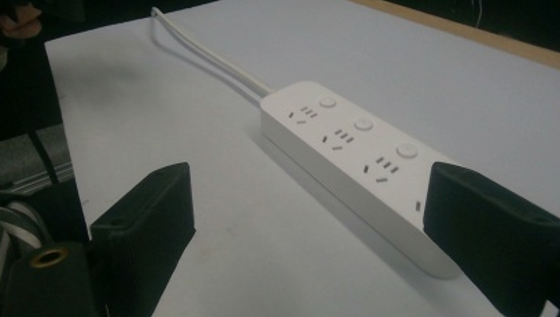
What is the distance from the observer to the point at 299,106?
0.266 meters

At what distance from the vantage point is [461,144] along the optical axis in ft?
0.880

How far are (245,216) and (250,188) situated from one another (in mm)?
26

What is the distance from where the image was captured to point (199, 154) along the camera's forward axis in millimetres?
272

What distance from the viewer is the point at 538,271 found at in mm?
63

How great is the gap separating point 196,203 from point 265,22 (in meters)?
0.379

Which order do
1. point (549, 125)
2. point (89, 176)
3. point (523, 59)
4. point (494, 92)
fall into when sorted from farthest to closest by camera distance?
point (523, 59) → point (494, 92) → point (549, 125) → point (89, 176)

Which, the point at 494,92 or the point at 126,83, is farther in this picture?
the point at 126,83

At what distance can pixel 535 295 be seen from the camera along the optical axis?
0.065m

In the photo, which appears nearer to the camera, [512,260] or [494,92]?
[512,260]

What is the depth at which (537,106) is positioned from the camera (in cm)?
30.5

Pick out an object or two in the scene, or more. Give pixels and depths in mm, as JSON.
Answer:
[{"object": "power strip", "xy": [352, 159], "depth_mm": 215}]

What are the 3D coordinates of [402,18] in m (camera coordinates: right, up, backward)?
(0.216, 0.246, -0.526)

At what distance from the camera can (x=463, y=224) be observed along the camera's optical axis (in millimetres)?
81

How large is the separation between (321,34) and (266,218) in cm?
34.0

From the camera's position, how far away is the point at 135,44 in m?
0.456

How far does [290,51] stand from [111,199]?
0.980 ft

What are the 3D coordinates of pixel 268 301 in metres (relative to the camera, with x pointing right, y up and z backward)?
(-0.007, -0.085, -0.177)
